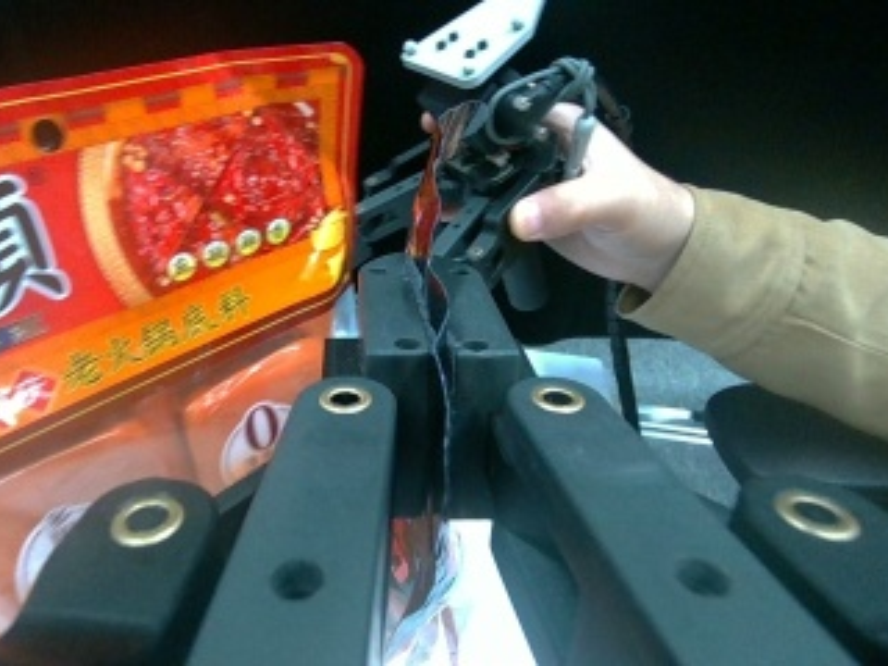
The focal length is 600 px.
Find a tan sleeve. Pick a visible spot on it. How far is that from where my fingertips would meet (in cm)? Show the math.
Where the fingertips would meet: pixel (401, 307), depth ≈ 10.8 cm
Tan sleeve: pixel (817, 303), depth ≈ 32.7 cm
Forward = object depth - fingertip depth = 32.7 - 10.8 = 21.9 cm
Right of the fingertips ≈ 23.8 cm
Down from the fingertips ≈ -1.2 cm
Distance = √(forward² + right² + down²) = √(21.9² + 23.8² + (-1.2)²) = 32.4 cm
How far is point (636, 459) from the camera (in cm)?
6.6
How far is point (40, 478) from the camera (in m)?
0.17
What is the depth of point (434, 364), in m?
0.09
